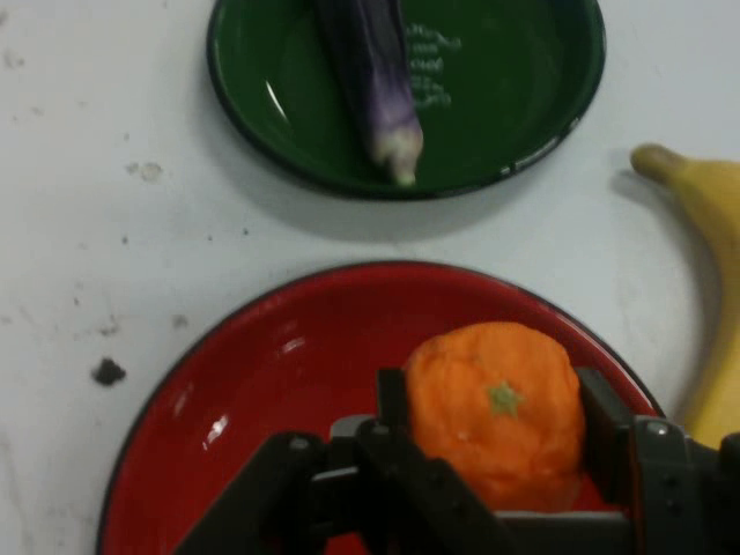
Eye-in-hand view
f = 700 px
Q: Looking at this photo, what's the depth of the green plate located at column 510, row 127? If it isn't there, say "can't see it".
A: 0.398 m
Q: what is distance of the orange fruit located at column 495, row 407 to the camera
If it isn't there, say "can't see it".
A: 0.157 m
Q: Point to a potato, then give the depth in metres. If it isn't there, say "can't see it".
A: can't see it
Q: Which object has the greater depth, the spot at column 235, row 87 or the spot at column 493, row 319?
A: the spot at column 235, row 87
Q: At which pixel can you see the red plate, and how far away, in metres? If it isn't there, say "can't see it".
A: column 254, row 427, 0.326 m
